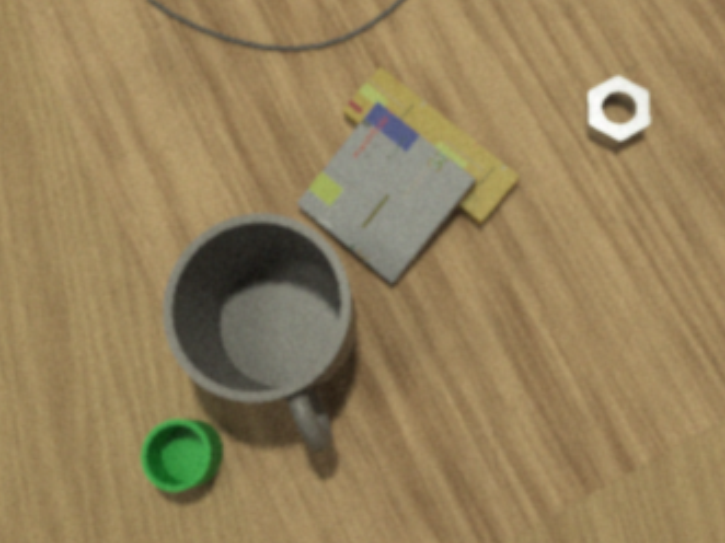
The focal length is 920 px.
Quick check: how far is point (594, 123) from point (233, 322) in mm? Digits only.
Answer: 225
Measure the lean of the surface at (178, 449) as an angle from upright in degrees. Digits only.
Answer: 89
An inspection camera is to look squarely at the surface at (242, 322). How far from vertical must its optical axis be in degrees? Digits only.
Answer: 0
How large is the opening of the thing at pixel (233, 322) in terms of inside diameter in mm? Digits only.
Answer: 79
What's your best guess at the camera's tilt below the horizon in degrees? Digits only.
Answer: 80
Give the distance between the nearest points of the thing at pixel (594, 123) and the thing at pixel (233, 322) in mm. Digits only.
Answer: 158
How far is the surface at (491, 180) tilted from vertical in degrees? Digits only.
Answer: 90
